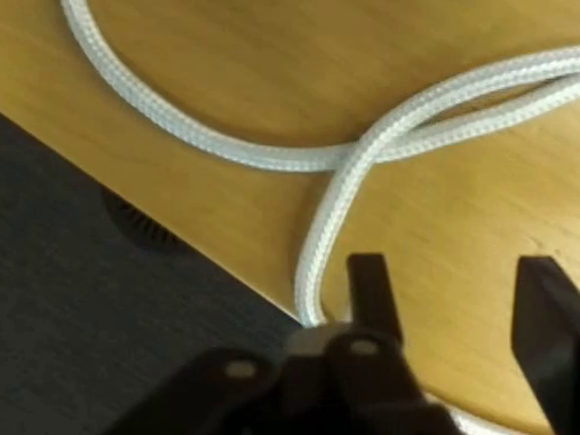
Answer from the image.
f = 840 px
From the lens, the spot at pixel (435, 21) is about 21.3 centimetres away.
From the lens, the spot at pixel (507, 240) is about 22.6 centimetres away.
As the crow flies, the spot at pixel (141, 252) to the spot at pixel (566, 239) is 109.3 centimetres.
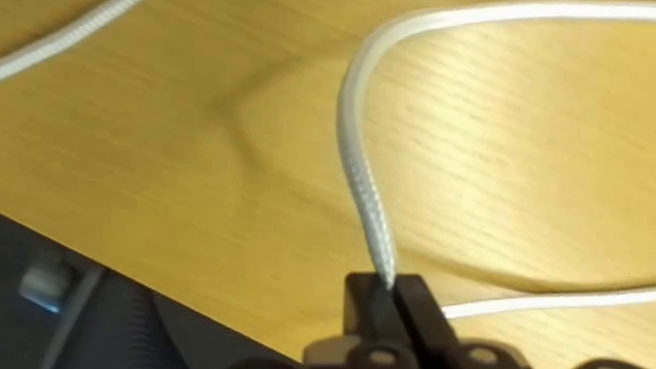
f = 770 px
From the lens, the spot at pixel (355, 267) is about 32.0 centimetres away.
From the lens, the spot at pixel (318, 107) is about 29.4 centimetres away.
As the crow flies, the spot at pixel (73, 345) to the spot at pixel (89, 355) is 1.0 centimetres.
